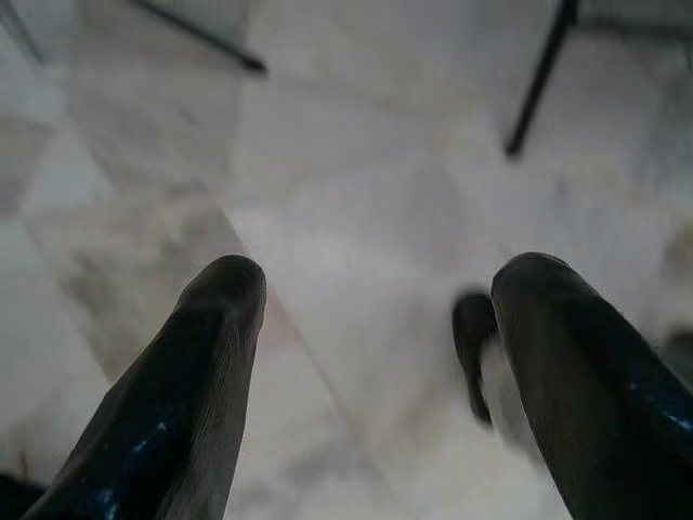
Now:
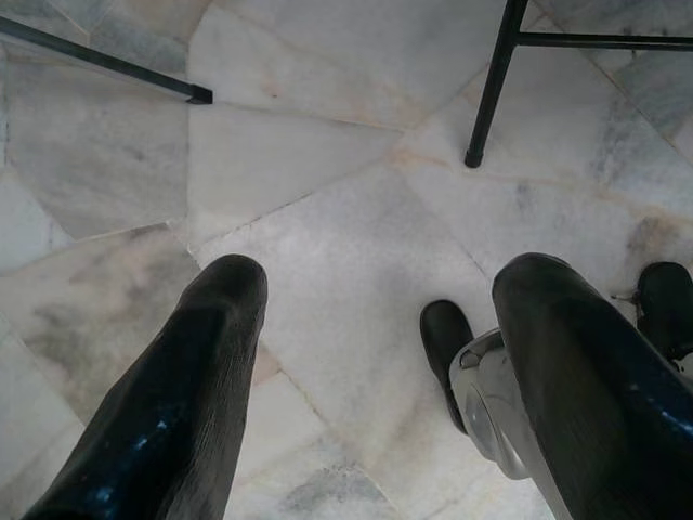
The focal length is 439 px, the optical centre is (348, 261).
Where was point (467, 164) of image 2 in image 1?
[507, 155]
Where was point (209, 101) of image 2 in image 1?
[262, 72]
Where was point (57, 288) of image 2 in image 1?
[96, 235]
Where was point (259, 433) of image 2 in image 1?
[270, 400]
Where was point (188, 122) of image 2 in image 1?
[240, 90]
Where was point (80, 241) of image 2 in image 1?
[123, 192]
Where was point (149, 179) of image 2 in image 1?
[196, 140]
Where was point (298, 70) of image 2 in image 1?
[350, 51]
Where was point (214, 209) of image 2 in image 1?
[254, 175]
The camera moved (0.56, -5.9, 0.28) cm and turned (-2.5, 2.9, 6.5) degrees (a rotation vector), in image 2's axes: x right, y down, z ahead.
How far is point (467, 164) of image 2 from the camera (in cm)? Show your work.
Match in image 1: (507, 155)
Lens distortion: small
Without the rotation = (507, 155) rotated by (2.5, -2.9, -6.5) degrees = (470, 120)
Shift in y = 120 - 164 = -44 px
Pixels from centre = 120 - 261 = -141 px
Depth = (focal length · move down - pixels from centre · move ahead) / shift = (439 · (-5.9) - (-141) · 0.28) / (-44) = (-2590.1 - (-39.48)) / (-44) = -2550.62 / (-44) = 58.0 cm
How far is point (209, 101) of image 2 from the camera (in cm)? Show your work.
Match in image 1: (262, 72)
Lens distortion: small
Without the rotation = (262, 72) rotated by (2.5, -2.9, -6.5) degrees = (214, 59)
Shift in y = 59 - 101 = -42 px
Pixels from centre = 59 - 261 = -202 px
Depth = (focal length · move down - pixels from centre · move ahead) / shift = (439 · (-5.9) - (-202) · 0.28) / (-42) = (-2590.1 - (-56.56)) / (-42) = -2533.54 / (-42) = 60.3 cm
